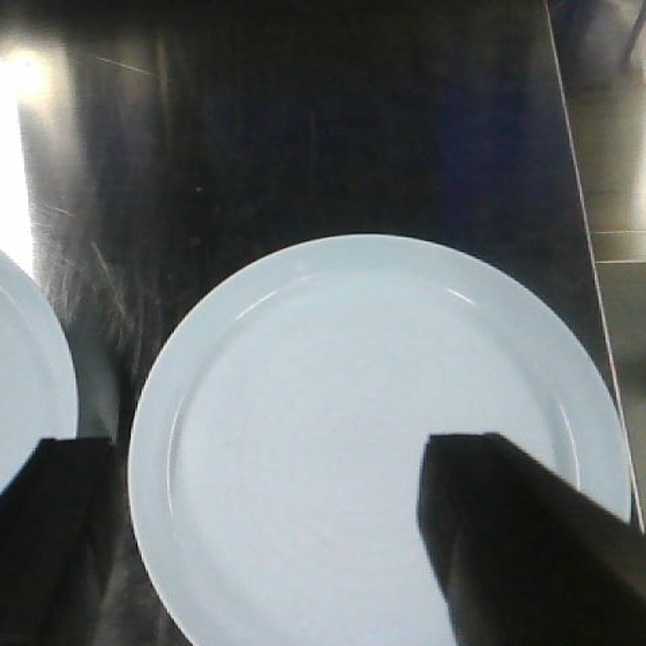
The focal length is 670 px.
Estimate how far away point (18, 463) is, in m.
0.286
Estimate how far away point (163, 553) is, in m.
0.251
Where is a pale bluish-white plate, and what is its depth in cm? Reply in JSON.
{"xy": [296, 397], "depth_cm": 27.9}
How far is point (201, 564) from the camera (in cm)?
25.3
